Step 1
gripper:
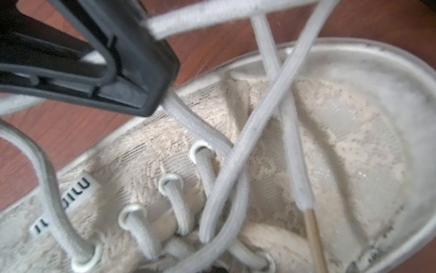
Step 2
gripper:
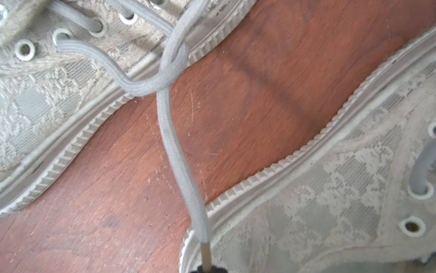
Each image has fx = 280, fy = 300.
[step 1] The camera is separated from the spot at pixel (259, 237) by 3.7 inches.
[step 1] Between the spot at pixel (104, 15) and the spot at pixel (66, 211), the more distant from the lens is the spot at pixel (66, 211).
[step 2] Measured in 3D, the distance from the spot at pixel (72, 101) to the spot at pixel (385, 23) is 7.4 inches.
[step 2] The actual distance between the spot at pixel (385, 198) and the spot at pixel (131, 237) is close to 5.5 inches.
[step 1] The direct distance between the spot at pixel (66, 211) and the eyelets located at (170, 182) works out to 1.4 inches.
